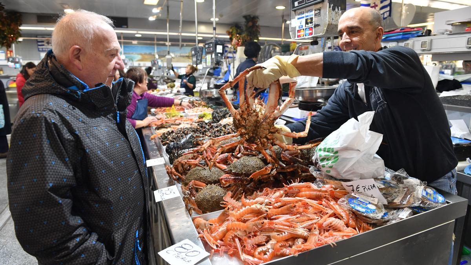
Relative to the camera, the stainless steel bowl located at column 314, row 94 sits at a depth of 2.19 metres.
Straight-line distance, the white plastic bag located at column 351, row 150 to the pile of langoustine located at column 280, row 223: 0.37 metres.
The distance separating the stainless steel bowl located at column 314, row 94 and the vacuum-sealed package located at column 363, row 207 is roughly 1.18 metres.
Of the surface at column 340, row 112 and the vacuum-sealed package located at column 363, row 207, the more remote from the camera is the surface at column 340, row 112.
